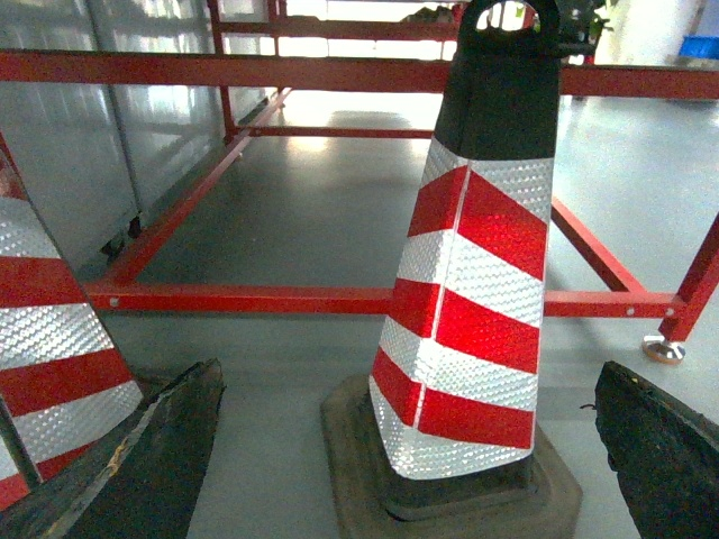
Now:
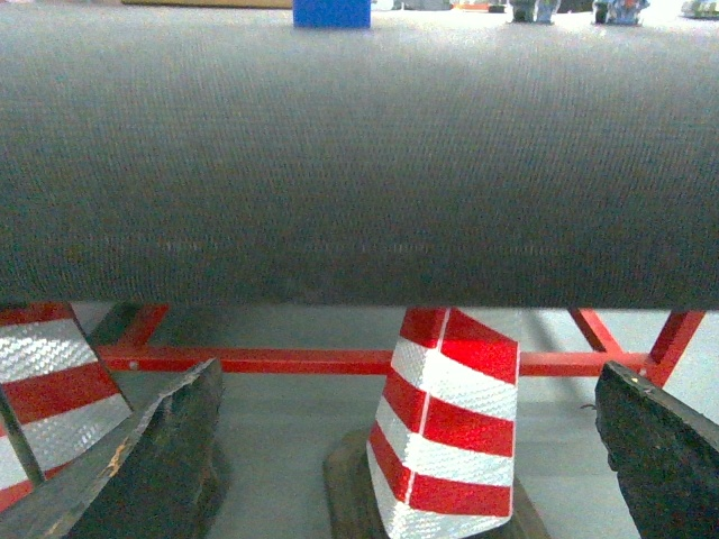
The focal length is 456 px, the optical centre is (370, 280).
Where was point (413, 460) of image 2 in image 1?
[424, 373]
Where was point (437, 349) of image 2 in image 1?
[454, 229]
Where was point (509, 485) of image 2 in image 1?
[532, 410]
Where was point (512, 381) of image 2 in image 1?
[540, 276]
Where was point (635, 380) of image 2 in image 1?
on the gripper
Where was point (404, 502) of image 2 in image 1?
[413, 426]
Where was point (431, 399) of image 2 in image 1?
[446, 293]
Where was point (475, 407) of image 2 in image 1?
[497, 304]
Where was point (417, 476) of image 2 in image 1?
[428, 391]
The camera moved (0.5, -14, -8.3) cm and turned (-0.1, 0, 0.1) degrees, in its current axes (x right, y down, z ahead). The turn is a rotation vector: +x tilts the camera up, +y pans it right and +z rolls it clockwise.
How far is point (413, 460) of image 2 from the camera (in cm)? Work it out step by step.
Match in image 1: (424, 373)
Lens distortion: small
With the camera's turn undone = (424, 373) rotated by (0.1, 0, -0.1) degrees = (424, 372)
Parallax in y = 372 - 460 = -88 px
Pixels from centre = 372 - 280 = 92 px
Depth = (focal length × move down - pixels from centre × move ahead) / parallax = (456 × (-14) - 92 × (-8.3)) / (-88) = (-6384 - (-763.6)) / (-88) = -5620.4 / (-88) = 63.9 cm
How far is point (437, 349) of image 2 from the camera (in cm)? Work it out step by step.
Match in image 1: (454, 229)
Lens distortion: small
With the camera's turn undone = (454, 229) rotated by (0.1, 0, -0.1) degrees = (454, 228)
Parallax in y = 228 - 349 = -121 px
Pixels from centre = 228 - 280 = -52 px
Depth = (focal length × move down - pixels from centre × move ahead) / parallax = (456 × (-14) - (-52) × (-8.3)) / (-121) = (-6384 - 431.6) / (-121) = -6815.6 / (-121) = 56.3 cm
